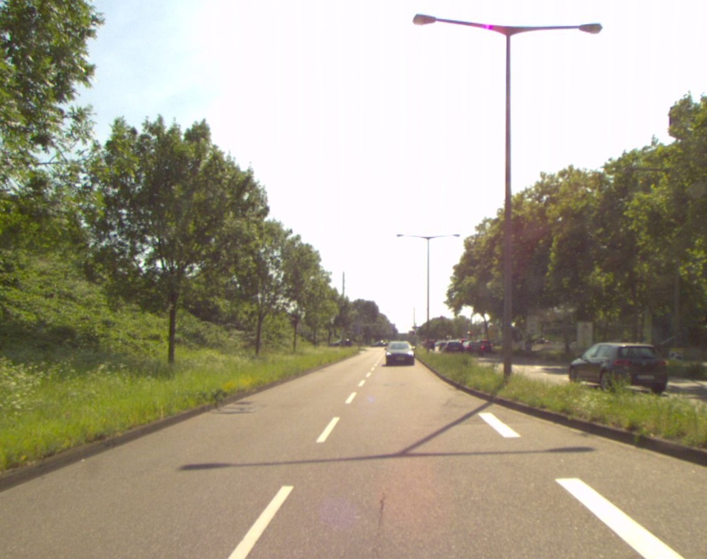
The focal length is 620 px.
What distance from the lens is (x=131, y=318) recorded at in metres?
32.0

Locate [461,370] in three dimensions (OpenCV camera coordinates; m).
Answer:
(3.71, 3.10, 20.54)

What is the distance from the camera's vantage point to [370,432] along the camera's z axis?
426 inches

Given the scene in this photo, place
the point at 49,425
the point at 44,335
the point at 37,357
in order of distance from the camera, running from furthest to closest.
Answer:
1. the point at 44,335
2. the point at 37,357
3. the point at 49,425

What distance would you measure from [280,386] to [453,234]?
31895mm

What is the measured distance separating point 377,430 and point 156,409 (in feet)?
14.3

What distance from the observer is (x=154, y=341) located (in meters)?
30.2

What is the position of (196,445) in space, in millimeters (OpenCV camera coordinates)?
(-2536, 2732, 10057)

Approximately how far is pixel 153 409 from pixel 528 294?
170 feet

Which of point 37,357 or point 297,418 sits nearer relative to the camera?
point 297,418

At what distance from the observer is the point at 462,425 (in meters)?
11.4

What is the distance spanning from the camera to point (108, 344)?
84.6 ft

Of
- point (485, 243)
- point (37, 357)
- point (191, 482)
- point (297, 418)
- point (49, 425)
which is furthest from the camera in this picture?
point (485, 243)

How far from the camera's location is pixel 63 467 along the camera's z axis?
788 centimetres

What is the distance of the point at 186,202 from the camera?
935 inches

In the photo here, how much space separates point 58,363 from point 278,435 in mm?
10882

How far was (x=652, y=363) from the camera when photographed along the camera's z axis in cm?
1571

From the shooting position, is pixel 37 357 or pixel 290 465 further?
pixel 37 357

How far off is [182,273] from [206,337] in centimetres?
1267

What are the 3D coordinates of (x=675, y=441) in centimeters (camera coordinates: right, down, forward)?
(420, 210, 766)

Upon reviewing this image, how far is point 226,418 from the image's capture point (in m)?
13.7

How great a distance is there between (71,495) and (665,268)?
35.9m

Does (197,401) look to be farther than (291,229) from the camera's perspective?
No
